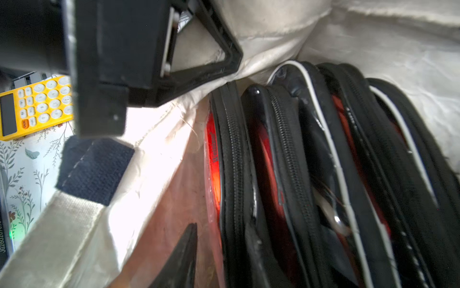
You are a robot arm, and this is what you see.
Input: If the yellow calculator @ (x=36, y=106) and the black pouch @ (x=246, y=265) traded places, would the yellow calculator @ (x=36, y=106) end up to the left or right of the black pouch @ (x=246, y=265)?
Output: right
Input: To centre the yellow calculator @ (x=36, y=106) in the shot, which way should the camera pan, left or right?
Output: left
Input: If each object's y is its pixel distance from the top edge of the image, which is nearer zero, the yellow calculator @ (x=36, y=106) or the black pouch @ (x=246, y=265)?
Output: the yellow calculator
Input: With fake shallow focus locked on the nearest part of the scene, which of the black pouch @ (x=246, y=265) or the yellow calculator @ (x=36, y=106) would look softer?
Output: the yellow calculator
